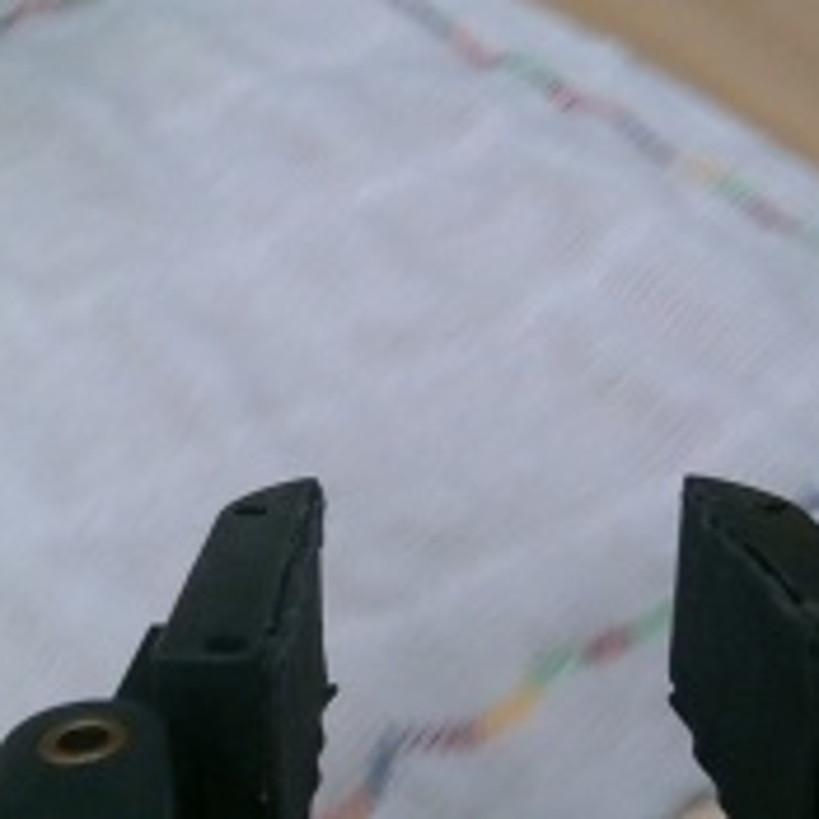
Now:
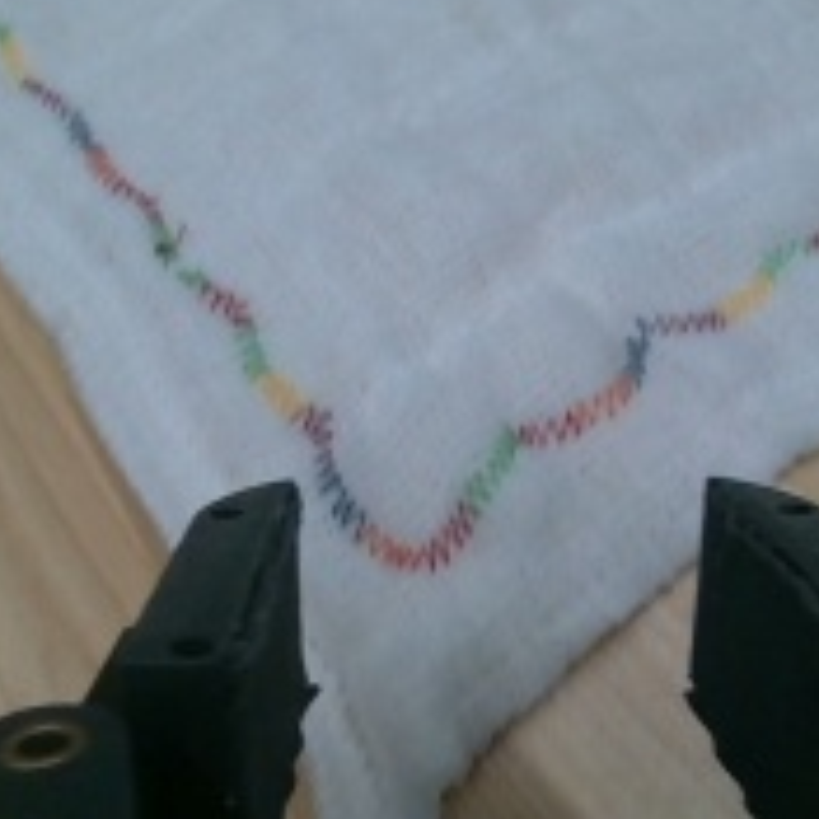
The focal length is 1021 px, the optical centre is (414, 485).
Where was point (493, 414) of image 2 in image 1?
out of view
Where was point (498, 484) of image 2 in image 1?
out of view
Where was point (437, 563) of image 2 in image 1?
out of view
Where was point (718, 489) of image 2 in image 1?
on the gripper
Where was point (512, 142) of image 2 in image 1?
hidden
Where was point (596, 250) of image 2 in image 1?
out of view
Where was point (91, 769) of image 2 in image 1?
on the gripper
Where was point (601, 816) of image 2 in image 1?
out of view
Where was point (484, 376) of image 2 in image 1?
out of view
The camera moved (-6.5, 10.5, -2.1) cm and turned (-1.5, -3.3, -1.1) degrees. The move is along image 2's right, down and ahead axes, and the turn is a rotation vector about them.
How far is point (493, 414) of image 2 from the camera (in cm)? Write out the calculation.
Match in image 1: out of view, so can't triangulate
Estimated depth ≈ 16.1 cm
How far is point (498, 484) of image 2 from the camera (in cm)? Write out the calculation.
Match in image 1: out of view, so can't triangulate
Estimated depth ≈ 15.4 cm
